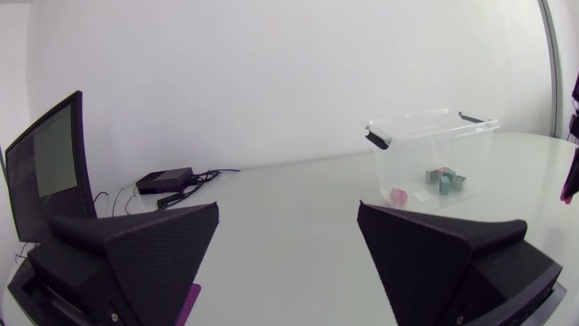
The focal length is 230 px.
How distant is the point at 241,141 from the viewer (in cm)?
84.0

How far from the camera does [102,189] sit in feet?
3.363

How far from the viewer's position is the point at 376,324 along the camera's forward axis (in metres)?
0.222

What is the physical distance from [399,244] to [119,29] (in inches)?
48.43

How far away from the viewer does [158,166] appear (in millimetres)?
918

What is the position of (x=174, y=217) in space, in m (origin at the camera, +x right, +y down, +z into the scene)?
(-0.042, 0.020, 0.074)

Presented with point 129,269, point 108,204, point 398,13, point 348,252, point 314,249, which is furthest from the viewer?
point 108,204

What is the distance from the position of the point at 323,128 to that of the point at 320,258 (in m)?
0.520

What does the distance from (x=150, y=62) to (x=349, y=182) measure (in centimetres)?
89.7

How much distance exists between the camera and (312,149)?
82.7cm

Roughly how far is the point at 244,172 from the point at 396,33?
76.9cm

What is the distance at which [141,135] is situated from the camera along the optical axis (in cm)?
87.2

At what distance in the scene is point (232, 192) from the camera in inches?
27.44

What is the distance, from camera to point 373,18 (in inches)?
25.04

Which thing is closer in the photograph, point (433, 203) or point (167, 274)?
point (167, 274)

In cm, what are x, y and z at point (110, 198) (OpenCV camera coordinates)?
(-83.6, 18.1, 81.2)

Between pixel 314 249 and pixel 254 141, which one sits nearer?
pixel 314 249

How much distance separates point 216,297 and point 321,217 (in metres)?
0.278

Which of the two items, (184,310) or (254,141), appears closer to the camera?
(184,310)

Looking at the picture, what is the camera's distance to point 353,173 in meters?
0.663

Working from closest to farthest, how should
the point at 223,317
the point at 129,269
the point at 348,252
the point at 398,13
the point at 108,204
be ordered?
the point at 129,269 → the point at 223,317 → the point at 348,252 → the point at 398,13 → the point at 108,204

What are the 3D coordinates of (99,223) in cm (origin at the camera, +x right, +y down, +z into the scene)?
(-5.9, 2.0, 5.0)

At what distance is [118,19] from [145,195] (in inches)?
33.32
